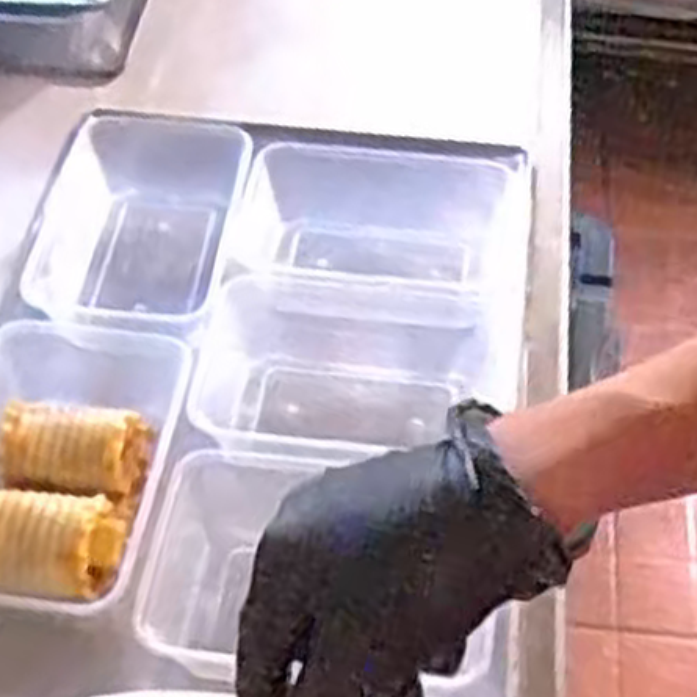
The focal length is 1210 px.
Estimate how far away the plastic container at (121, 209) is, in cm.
81.4
